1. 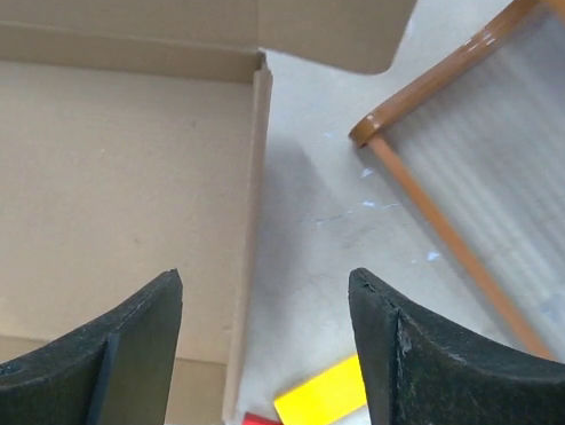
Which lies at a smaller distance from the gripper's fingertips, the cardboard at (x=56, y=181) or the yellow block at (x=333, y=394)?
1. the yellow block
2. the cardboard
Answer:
1.
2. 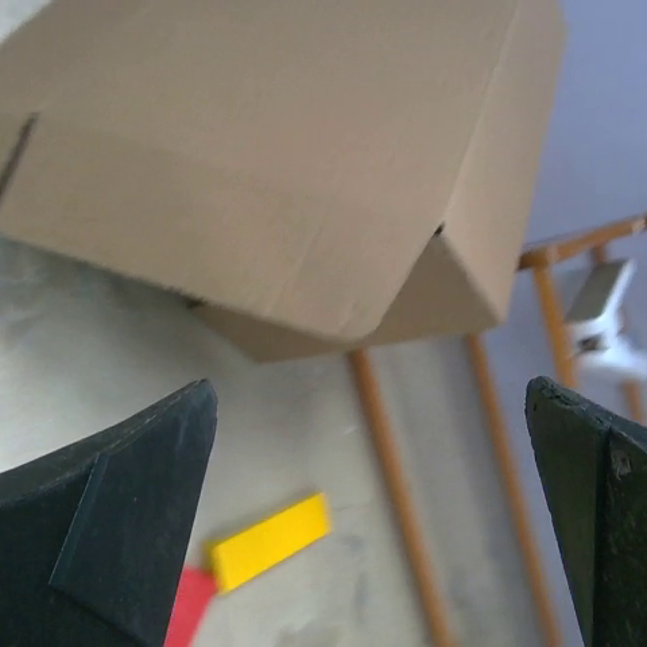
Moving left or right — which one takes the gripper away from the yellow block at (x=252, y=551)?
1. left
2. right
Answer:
2.
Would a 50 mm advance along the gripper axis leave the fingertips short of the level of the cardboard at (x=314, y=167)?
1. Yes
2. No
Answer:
1.
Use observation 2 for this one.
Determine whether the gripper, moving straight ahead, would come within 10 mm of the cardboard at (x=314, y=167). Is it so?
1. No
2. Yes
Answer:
1.
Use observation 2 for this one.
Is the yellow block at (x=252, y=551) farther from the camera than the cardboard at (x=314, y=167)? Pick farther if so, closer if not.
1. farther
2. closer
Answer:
1.
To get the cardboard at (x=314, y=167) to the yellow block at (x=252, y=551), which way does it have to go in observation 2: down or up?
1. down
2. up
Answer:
1.
